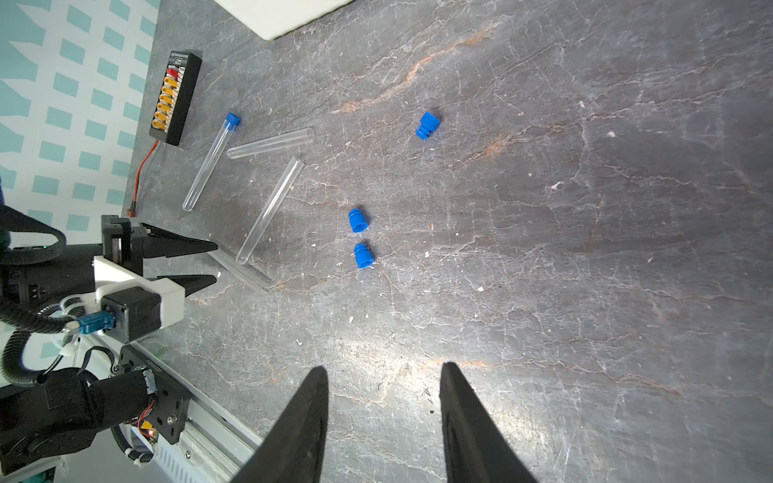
In the left-right direction, the test tube @ [232, 121] is displaced from the claw by eight inches left.
In the wrist camera image, the vertical offset of the test tube @ [232, 121] from the gripper's pointing line is two inches up.
The blue stopper @ [363, 257] lies to the gripper's left.
To be level with the blue stopper @ [363, 257], the gripper must still advance six inches.
